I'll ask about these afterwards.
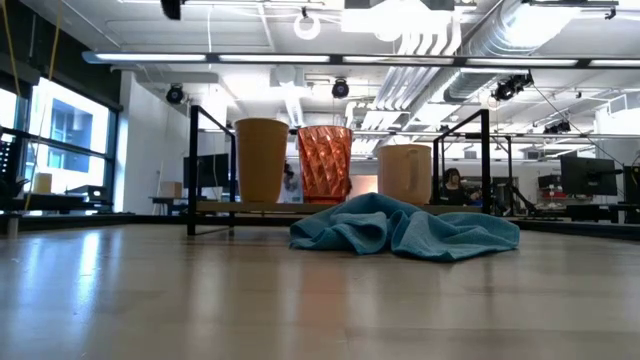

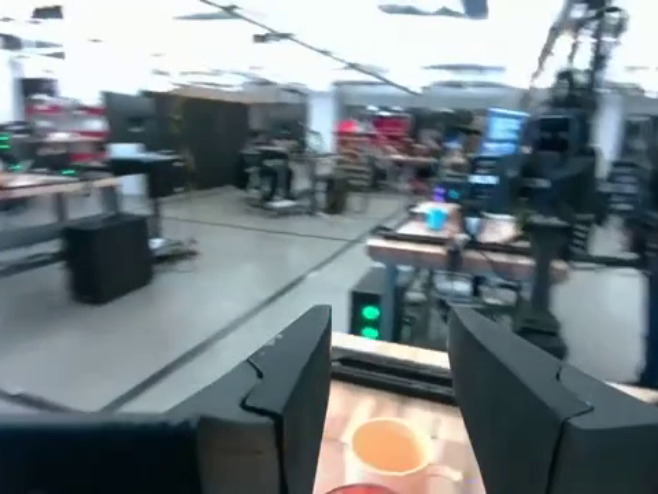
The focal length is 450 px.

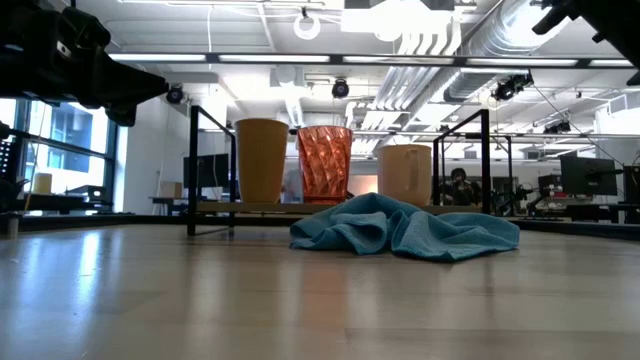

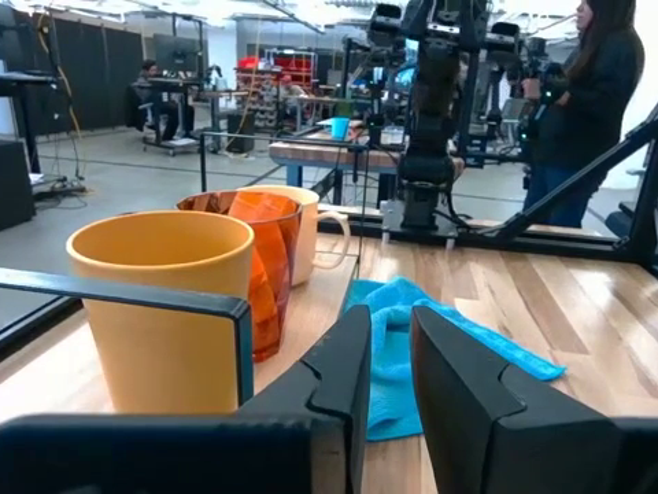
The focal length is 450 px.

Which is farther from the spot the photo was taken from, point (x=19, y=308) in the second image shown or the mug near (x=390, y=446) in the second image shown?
point (x=19, y=308) in the second image shown
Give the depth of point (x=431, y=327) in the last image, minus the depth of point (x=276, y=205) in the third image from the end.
-19.8 ft
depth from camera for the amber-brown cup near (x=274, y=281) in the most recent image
1.1 ft
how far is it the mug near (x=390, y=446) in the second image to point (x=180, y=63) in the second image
19.5 ft
